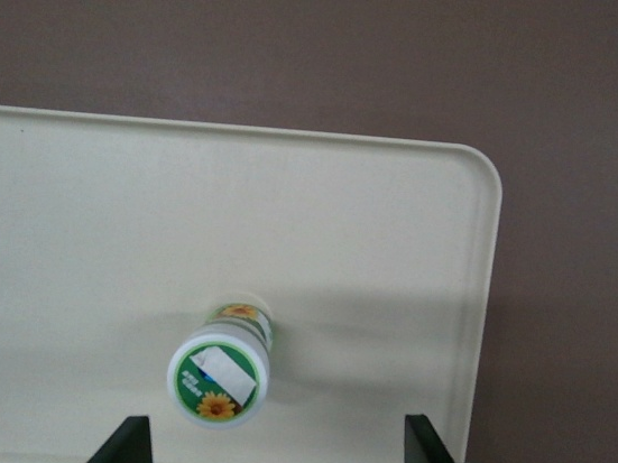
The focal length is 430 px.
**Question:** Measured side to side, is the green-and-yellow label larger than 2 cm?
1: No
2: Yes
**Answer:** 2: Yes

**Question:** Compare the depth of the tray and the green-and-yellow label. Which is farther?
1: the tray
2: the green-and-yellow label
**Answer:** 1: the tray

